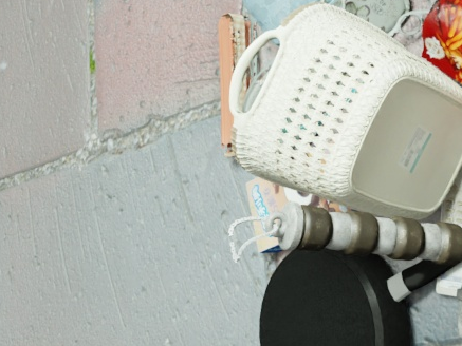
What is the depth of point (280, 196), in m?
1.098
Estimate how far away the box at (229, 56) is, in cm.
121.4
